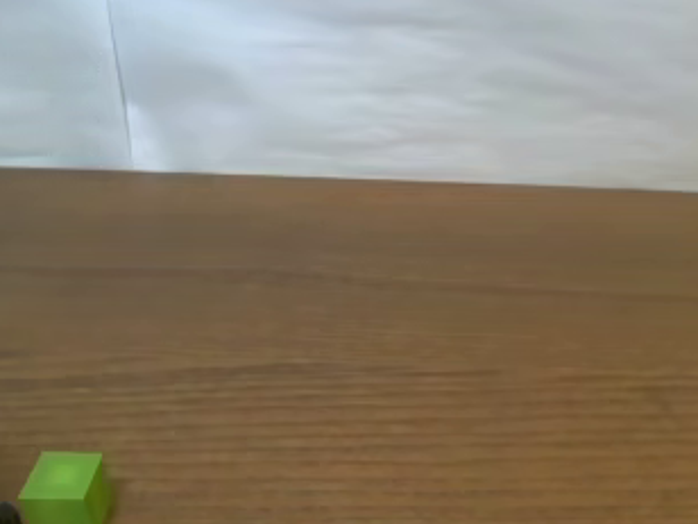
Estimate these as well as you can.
The camera is separated from pixel 381,209 by 58.6 cm.
A string stretched from pixel 322,85 to pixel 694,389 would measure 36.5 cm.
The estimated depth of pixel 694,389 from the camera is 39.1 cm.
From the lens, pixel 322,85 is about 60.5 cm away.
The real-world distance between pixel 420,461 and pixel 597,139 is approximately 36.8 cm.
